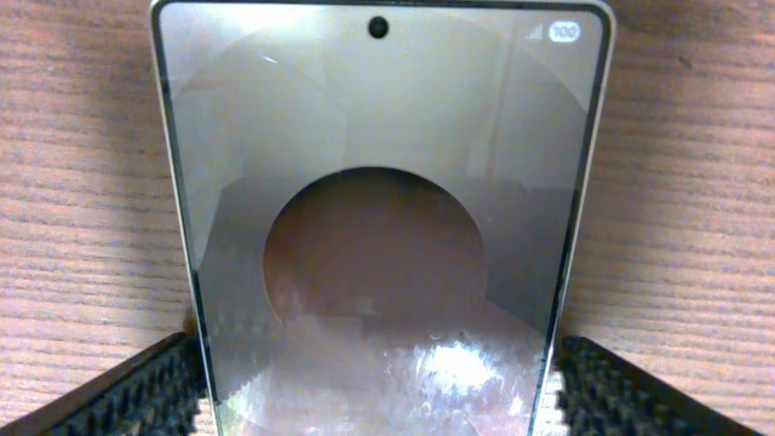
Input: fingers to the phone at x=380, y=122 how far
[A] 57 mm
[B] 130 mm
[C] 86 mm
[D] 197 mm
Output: A
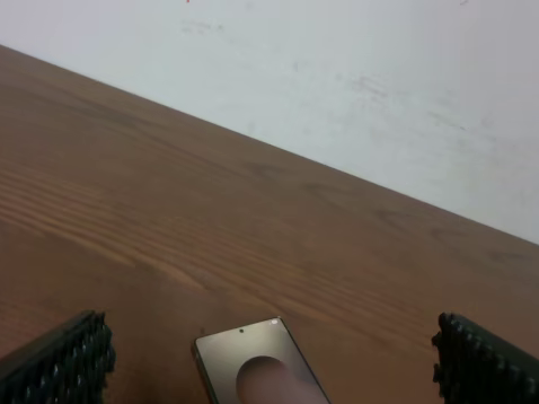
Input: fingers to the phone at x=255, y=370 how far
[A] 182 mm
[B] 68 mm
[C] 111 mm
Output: A
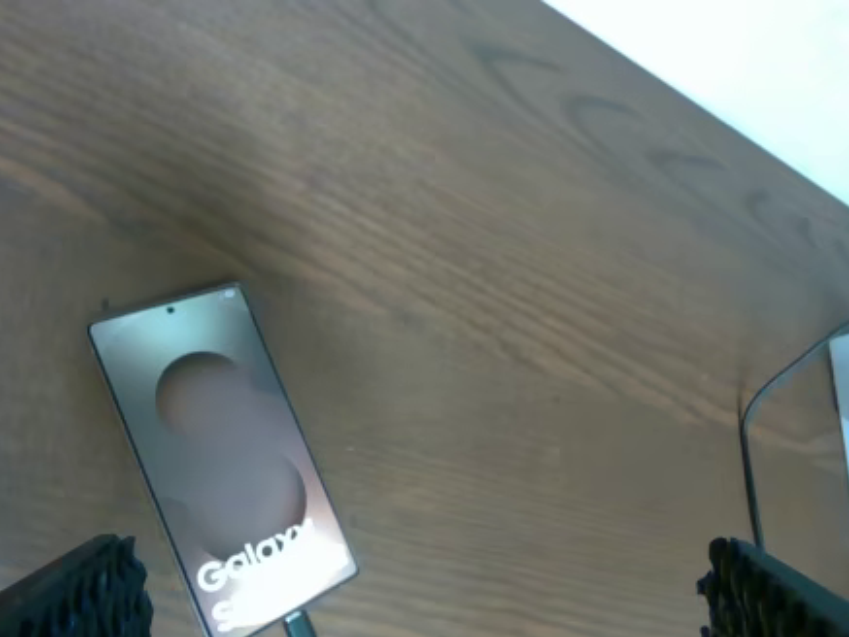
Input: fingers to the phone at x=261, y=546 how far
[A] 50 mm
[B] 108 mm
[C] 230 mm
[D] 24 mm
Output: C
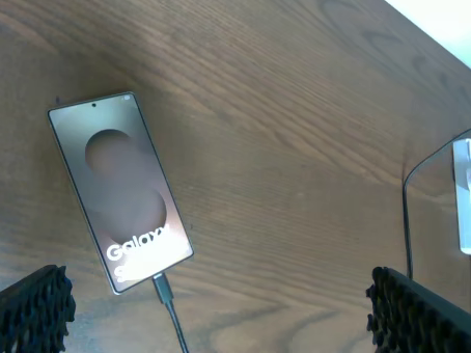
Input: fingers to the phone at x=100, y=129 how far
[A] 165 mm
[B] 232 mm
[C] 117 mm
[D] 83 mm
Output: B
